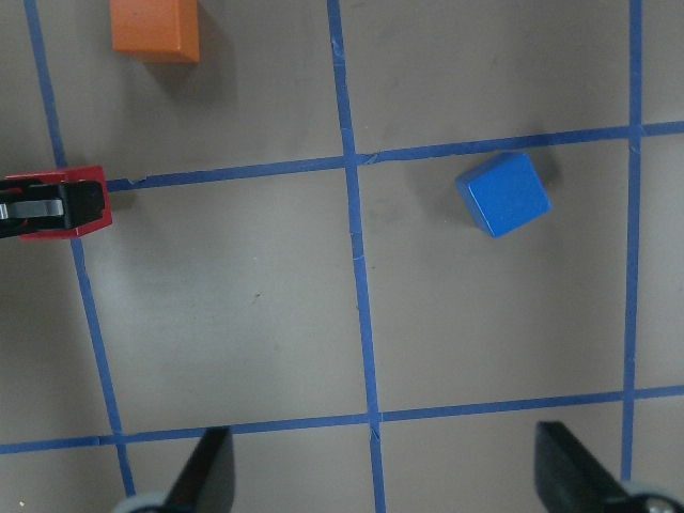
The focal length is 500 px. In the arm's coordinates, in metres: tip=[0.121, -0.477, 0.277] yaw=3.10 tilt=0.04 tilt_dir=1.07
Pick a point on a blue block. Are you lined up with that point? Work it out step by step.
Blue block: at (502, 191)
Going straight down, the gripper lands at: (364, 276)
Offset right in the image ≈ 0.104 m
Offset up in the image ≈ 0.072 m
Image right, in the arm's axes = (cos(yaw), sin(yaw)) = (cos(3.10), sin(3.10)) = (-0.999, 0.042)
Image up, in the arm's axes = (-sin(yaw), cos(yaw)) = (-0.042, -0.999)
Move = offset right × image right + offset up × image up = 0.104 × (-0.999, 0.042) + 0.072 × (-0.042, -0.999) = (-0.107, -0.068) m
New position = tip + move = (0.121, -0.477) + (-0.107, -0.068) = (0.014, -0.545) m
Distance to move = √((-0.107)² + (-0.068)²) = 0.127 m
Lined up (within 0.02 m)? 0.127 ≥ 0.02, so no
